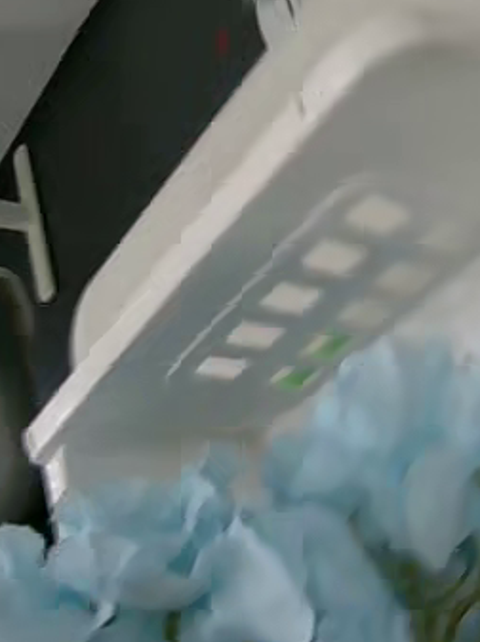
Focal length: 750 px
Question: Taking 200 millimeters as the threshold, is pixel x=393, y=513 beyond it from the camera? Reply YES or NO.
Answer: YES

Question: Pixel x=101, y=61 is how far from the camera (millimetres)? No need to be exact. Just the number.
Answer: 2002

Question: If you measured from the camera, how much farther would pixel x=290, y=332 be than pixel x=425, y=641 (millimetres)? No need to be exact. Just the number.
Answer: 53

